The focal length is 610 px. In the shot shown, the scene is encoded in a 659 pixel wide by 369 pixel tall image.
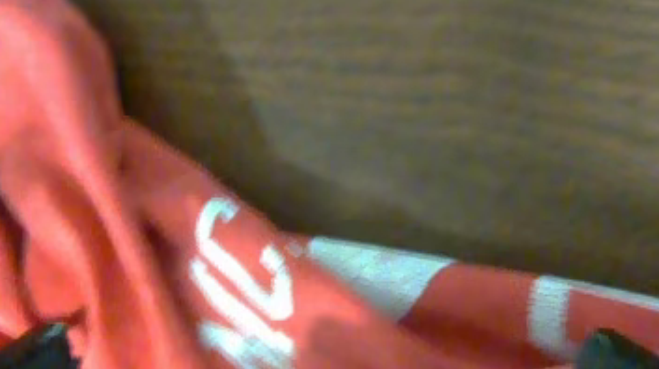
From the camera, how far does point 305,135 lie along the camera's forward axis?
0.647 feet

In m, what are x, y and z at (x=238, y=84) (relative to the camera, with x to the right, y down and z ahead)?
(-0.032, -0.035, 0.212)

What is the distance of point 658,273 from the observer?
0.477 feet

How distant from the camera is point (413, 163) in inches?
7.00

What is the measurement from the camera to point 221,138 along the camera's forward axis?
0.216m

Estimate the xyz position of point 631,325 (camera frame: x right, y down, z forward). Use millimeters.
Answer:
(66, 30, 134)

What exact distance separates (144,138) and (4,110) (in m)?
0.056

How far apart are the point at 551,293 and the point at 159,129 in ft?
0.504

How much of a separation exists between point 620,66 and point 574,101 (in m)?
0.014

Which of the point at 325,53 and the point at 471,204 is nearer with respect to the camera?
the point at 471,204

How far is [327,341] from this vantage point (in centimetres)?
16.6

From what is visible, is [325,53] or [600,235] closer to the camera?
[600,235]

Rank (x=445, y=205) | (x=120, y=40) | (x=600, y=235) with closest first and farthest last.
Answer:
(x=600, y=235), (x=445, y=205), (x=120, y=40)

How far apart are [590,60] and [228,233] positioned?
0.358ft

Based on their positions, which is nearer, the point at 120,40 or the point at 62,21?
the point at 62,21

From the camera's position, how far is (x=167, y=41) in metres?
0.230

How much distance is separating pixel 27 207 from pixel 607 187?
18.2cm

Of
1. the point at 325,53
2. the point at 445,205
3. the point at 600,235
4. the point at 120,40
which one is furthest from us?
the point at 120,40

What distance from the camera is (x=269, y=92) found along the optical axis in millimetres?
205

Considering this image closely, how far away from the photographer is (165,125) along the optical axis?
23.0 centimetres

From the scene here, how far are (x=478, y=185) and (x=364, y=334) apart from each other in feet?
0.166

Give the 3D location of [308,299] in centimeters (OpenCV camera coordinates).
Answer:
(-0.6, 3.1, 16.7)

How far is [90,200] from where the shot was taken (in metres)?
0.199
